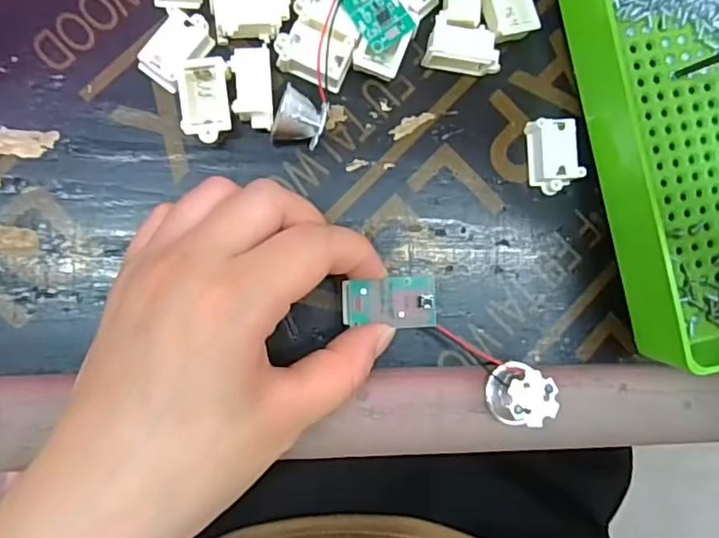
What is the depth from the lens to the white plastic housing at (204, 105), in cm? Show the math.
Edge pixels: (202, 58), (208, 143)
Physical span across the view ≈ 3.2 cm
Span in the image = sqrt((208 - 202)^2 + (143 - 58)^2) = 85 px
Focal length ≈ 590 px
Depth = focal length * physical span / span in the image = 590 * 3.2 / 85 = 22.2 cm
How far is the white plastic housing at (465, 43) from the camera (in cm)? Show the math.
Edge pixels: (427, 42), (500, 66)
Physical span across the view ≈ 3.1 cm
Span in the image = sqrt((500 - 427)^2 + (66 - 42)^2) = 77 px
Depth = focal length * physical span / span in the image = 590 * 3.1 / 77 = 23.8 cm
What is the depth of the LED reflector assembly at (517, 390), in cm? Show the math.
Edge pixels: (484, 393), (558, 393)
Physical span across the view ≈ 2.7 cm
Span in the image = 558 - 484 = 74 px
Depth = focal length * physical span / span in the image = 590 * 2.7 / 74 = 21.5 cm
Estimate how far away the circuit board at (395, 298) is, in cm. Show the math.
Edge pixels: (341, 304), (435, 300)
Physical span across the view ≈ 3.5 cm
Span in the image = sqrt((435 - 341)^2 + (304 - 300)^2) = 94 px
Depth = focal length * physical span / span in the image = 590 * 3.5 / 94 = 22.0 cm
